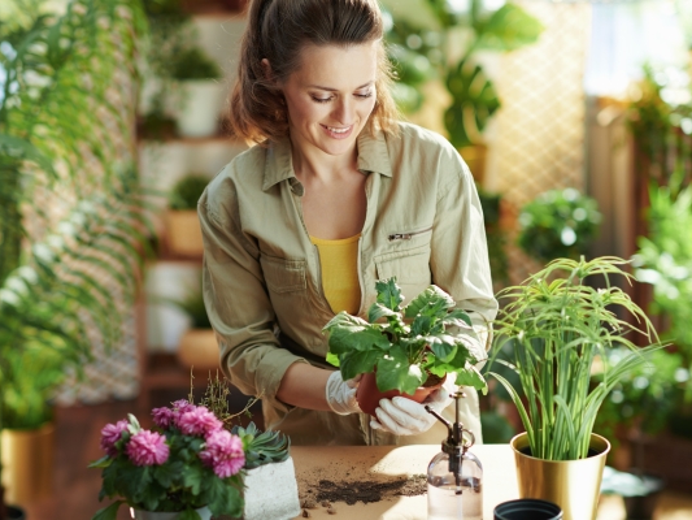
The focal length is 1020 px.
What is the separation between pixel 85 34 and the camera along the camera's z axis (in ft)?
8.58

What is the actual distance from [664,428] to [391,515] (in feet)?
7.57

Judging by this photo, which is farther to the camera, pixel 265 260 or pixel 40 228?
pixel 40 228

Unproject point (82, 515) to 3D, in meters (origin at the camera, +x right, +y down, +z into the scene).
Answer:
(-0.87, 0.85, 3.35)

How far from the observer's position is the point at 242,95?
1715 millimetres

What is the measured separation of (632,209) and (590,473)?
8.73 ft

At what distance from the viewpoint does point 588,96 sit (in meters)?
4.39

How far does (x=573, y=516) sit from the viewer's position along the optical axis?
126cm

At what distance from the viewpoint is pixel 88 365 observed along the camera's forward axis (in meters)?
4.60

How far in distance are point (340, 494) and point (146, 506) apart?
1.13 feet

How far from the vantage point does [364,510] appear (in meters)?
1.35

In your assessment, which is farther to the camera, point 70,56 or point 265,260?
point 70,56

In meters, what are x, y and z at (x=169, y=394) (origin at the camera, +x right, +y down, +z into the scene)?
(-0.81, 0.62, 4.66)

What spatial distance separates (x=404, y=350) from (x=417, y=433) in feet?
1.08

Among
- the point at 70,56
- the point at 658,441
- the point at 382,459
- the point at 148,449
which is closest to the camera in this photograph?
the point at 148,449

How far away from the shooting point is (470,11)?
3963 mm

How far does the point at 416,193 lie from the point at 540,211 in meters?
1.91

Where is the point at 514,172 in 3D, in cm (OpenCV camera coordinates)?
(73, -38, 443)

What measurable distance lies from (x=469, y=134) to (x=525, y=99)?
30 centimetres

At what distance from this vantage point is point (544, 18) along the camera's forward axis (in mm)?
4311

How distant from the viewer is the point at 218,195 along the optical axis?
5.60 ft

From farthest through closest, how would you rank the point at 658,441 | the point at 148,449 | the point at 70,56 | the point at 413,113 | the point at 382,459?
the point at 413,113 > the point at 658,441 > the point at 70,56 > the point at 382,459 > the point at 148,449

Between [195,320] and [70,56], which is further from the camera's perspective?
[195,320]
